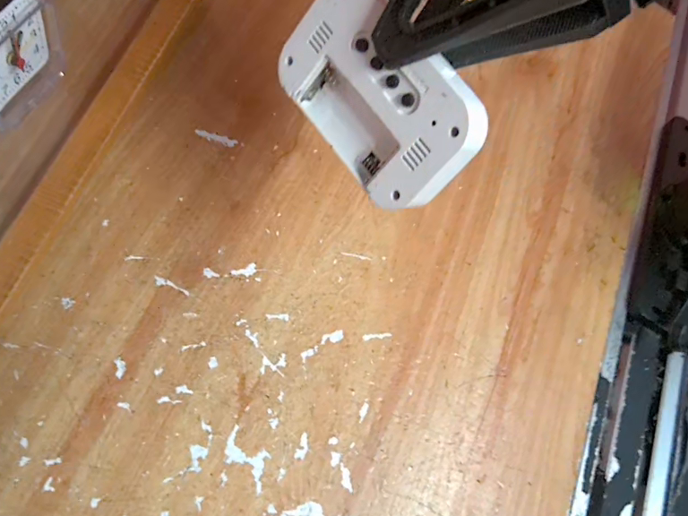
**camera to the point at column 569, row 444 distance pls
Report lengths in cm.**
38.2 cm.

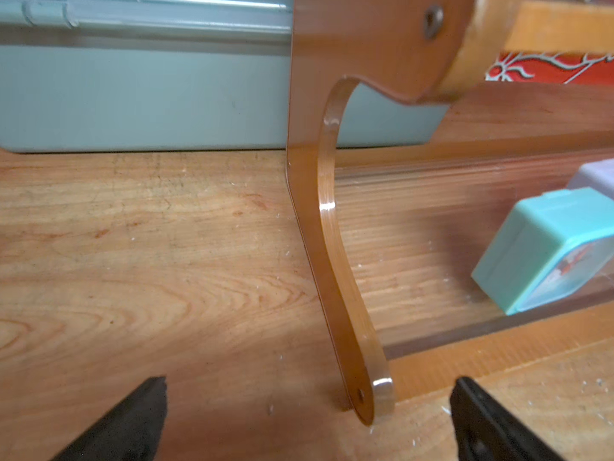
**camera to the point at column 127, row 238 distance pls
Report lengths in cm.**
20.4 cm.

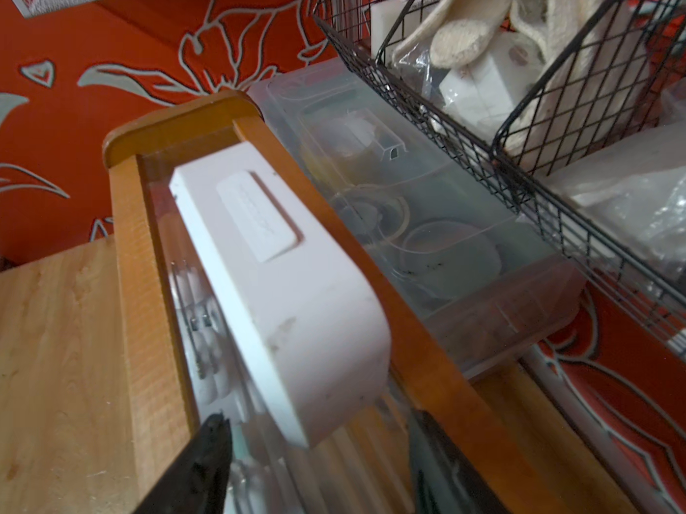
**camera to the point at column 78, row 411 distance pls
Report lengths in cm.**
40.2 cm.

